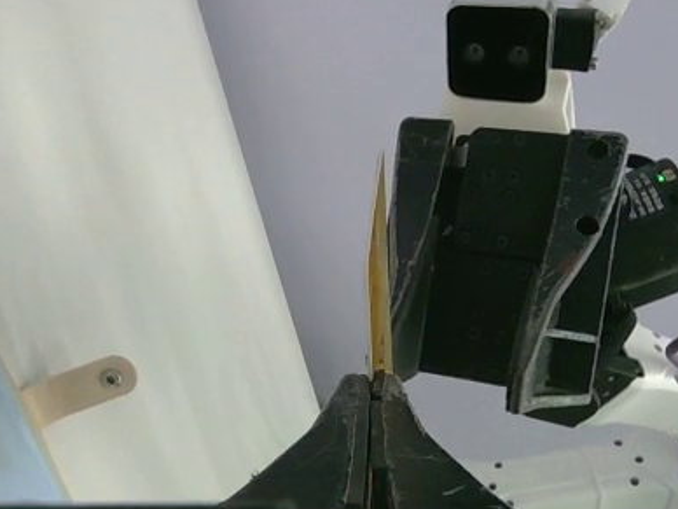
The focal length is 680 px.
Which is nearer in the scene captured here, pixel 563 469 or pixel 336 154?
pixel 563 469

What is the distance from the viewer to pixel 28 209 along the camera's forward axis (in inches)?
14.88

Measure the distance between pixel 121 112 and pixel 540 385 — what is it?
0.41 meters

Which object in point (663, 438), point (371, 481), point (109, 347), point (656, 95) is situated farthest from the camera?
point (656, 95)

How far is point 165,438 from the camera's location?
0.45 meters

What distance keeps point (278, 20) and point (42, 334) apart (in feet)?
1.99

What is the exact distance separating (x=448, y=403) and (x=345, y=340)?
0.516 feet

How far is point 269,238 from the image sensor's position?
2.911ft

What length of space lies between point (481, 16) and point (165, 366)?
319 millimetres

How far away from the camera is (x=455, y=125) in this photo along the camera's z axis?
294 millimetres

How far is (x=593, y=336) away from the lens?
9.67 inches

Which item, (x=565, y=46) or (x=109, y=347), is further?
(x=109, y=347)

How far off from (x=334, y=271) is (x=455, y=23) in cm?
61.6

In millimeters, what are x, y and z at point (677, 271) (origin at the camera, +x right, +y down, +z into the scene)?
(165, 8, 325)

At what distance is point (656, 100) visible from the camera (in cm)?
75.5

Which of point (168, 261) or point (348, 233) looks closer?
point (168, 261)

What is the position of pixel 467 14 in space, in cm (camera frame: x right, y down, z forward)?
(5.1, -9.4, 27.3)

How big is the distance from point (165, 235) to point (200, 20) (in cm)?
38.0

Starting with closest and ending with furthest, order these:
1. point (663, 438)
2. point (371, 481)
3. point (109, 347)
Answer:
1. point (371, 481)
2. point (109, 347)
3. point (663, 438)

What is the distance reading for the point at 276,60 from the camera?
0.86 m

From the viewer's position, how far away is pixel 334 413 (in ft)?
0.38

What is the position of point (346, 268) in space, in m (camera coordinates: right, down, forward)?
(0.011, 0.019, 0.877)

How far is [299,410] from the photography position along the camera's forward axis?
75.0 centimetres
